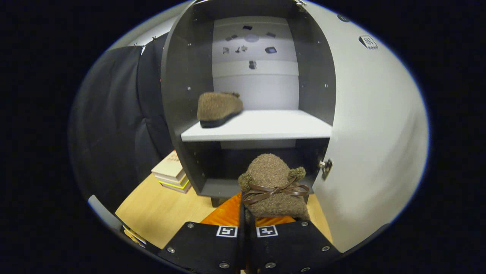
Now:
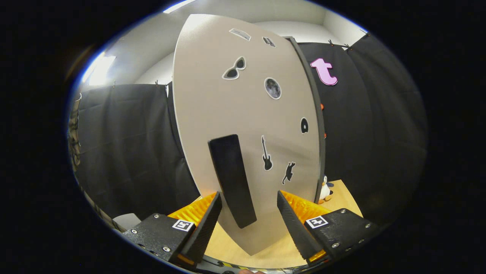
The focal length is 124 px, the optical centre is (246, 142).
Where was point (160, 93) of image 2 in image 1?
[134, 53]
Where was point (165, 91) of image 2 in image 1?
[141, 51]
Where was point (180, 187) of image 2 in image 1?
[140, 157]
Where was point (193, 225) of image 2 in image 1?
on the gripper
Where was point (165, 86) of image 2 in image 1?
[143, 46]
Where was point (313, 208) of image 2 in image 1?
moved
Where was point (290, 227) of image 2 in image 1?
on the gripper
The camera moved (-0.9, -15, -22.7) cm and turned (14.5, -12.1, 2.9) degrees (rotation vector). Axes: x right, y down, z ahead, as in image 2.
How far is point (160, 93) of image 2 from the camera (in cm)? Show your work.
In image 1: (134, 53)
Lens distortion: too large to triangulate
Depth ≈ 100.4 cm
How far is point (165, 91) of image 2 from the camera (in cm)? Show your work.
In image 1: (141, 51)
Lens distortion: too large to triangulate
Depth ≈ 106.4 cm
